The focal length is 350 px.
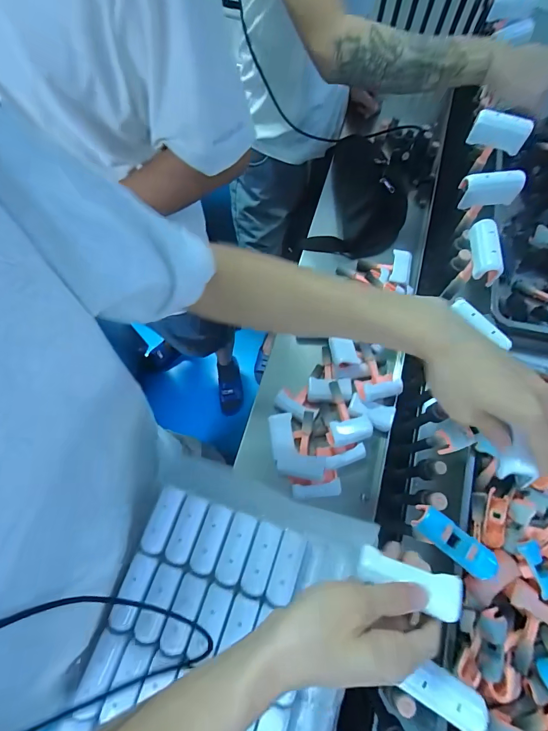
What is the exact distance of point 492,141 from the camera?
548 mm

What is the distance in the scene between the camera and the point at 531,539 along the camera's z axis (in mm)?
497

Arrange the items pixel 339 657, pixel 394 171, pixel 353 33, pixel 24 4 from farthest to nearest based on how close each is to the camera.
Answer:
1. pixel 394 171
2. pixel 353 33
3. pixel 24 4
4. pixel 339 657

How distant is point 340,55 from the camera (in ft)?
1.732

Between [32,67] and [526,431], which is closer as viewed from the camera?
[526,431]

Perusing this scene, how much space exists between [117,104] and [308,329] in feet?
1.086

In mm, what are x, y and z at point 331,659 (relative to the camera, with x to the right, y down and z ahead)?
(37, 189, 226)

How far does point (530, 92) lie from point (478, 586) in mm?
774

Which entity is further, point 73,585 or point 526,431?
point 73,585

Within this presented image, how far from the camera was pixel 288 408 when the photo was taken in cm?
59.5

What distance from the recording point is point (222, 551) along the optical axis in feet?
1.353

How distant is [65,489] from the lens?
32.0 cm

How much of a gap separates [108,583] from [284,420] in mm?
321

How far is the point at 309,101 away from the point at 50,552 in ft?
3.097

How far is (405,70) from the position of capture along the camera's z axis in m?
0.516

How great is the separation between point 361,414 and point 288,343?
0.192m

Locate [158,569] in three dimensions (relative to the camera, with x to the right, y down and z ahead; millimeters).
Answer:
(-136, 240, 414)

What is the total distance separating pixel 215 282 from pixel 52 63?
0.272m

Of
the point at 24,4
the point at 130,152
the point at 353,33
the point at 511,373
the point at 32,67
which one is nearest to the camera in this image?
the point at 511,373

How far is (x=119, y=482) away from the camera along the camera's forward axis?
408mm

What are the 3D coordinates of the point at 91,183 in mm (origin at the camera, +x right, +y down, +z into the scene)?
(-121, -121, 235)

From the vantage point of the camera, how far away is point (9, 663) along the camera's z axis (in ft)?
0.890

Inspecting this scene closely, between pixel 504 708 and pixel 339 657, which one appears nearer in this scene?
pixel 339 657
